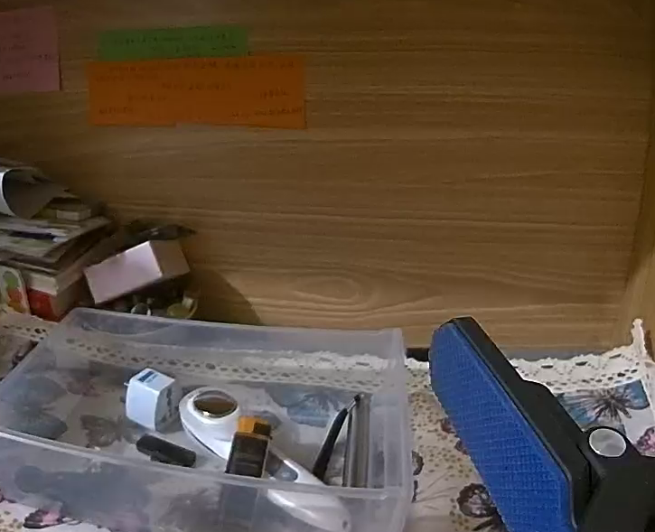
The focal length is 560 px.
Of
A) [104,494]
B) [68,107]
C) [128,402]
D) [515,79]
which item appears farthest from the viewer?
[68,107]

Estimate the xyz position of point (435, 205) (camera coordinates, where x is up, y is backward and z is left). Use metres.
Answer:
(0.050, -0.486, -0.097)

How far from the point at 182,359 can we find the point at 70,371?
0.326 feet

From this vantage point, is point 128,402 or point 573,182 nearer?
point 128,402

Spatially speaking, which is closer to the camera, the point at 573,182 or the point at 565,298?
the point at 573,182

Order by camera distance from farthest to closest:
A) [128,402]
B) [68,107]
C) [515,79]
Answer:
[68,107], [515,79], [128,402]

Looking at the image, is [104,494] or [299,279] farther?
[299,279]

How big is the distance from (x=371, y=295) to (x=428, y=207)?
0.100m

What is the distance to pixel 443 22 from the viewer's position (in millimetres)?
420

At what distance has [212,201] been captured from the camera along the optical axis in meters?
0.507

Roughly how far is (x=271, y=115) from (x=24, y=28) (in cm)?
26.4

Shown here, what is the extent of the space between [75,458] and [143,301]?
223 millimetres

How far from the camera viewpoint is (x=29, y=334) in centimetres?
45.1

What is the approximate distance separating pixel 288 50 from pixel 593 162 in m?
0.288

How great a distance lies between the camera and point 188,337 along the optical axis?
43.2cm

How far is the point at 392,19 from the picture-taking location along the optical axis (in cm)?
42.3

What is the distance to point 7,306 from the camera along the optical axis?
446mm

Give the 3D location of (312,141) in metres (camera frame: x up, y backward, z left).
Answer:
(0.107, -0.474, 0.012)

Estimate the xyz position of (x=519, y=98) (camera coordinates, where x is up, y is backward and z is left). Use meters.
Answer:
(0.133, -0.439, -0.168)

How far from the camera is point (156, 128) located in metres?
0.483

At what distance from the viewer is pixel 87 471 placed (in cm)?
28.0

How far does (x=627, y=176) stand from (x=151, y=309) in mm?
445

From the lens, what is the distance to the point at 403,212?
1.614 feet
